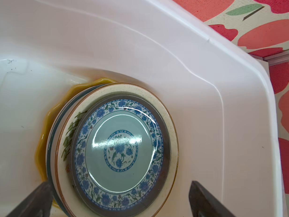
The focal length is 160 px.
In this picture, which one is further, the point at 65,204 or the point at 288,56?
the point at 288,56

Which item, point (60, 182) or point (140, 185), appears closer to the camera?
point (60, 182)

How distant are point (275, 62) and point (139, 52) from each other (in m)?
0.718

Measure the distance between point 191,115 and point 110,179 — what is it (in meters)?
0.150

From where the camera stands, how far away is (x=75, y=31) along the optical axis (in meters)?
0.139

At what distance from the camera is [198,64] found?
0.592 feet

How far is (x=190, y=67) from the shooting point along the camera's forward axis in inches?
7.43

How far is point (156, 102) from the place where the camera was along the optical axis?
0.804 ft

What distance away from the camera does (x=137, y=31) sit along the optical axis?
137mm

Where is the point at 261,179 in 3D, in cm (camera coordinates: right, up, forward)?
(12.0, -6.9, 19.2)

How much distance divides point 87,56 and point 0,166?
0.171 m

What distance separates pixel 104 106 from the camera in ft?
0.676

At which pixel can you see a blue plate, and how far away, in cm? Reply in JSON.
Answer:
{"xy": [118, 148], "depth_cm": 22.3}

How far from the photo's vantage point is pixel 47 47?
0.545 feet

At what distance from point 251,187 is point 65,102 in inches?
9.35

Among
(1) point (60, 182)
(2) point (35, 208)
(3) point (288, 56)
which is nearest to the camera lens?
(2) point (35, 208)

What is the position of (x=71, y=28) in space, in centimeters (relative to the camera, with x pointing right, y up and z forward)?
(-6.8, 7.0, 13.5)

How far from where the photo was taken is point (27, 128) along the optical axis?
0.646 feet
